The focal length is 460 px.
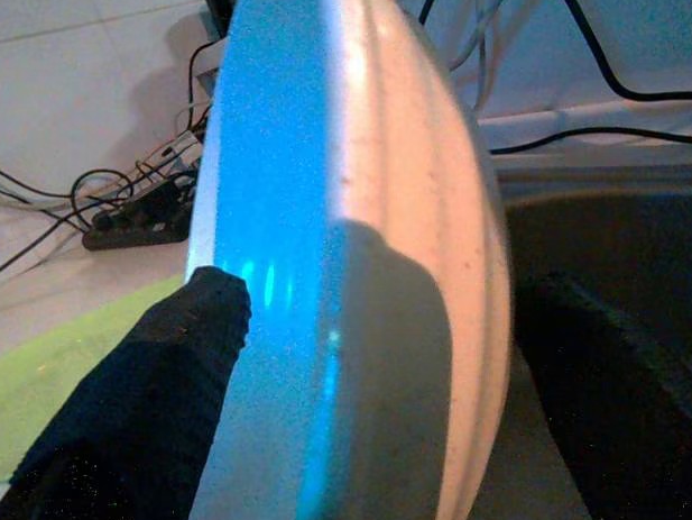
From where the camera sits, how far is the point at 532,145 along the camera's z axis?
1.558 feet

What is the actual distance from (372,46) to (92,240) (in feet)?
2.568

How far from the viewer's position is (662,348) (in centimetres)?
6.8

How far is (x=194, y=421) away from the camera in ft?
0.230

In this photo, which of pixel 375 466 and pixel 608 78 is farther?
pixel 608 78

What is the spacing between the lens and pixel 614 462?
68 millimetres

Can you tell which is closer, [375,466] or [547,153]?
[375,466]

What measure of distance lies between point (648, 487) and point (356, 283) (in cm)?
5.0

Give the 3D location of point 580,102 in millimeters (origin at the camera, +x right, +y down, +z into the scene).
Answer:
(234, -157, 438)

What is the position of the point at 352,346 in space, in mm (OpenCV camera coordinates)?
(1, 12, 63)

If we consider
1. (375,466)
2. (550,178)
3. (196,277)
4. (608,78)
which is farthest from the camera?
(550,178)

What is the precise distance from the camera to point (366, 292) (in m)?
0.065

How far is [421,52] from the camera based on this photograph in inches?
3.31

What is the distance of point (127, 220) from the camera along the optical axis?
694 mm

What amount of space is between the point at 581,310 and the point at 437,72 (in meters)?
0.052

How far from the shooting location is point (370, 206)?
6.7cm

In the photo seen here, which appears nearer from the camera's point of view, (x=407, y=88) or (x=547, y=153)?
(x=407, y=88)

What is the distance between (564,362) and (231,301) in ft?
0.211

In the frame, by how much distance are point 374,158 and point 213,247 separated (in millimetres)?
159

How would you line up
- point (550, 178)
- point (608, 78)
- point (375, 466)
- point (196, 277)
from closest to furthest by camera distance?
point (375, 466) → point (196, 277) → point (608, 78) → point (550, 178)

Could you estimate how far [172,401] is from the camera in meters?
0.066

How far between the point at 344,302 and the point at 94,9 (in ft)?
3.172

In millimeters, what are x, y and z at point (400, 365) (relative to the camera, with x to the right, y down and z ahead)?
(8, 16, 67)
